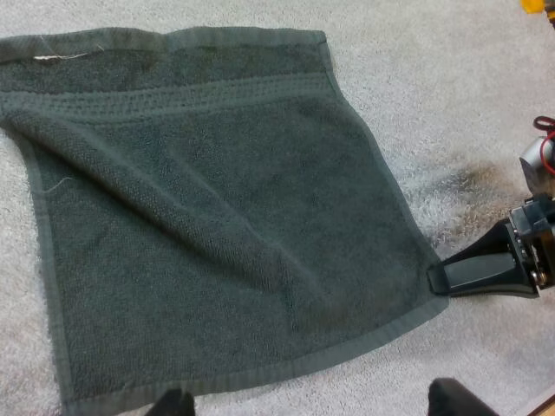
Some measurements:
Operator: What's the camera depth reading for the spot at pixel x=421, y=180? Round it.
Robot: approximately 42cm
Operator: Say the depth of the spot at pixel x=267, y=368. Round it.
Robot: approximately 34cm
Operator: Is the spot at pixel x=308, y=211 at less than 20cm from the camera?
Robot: no
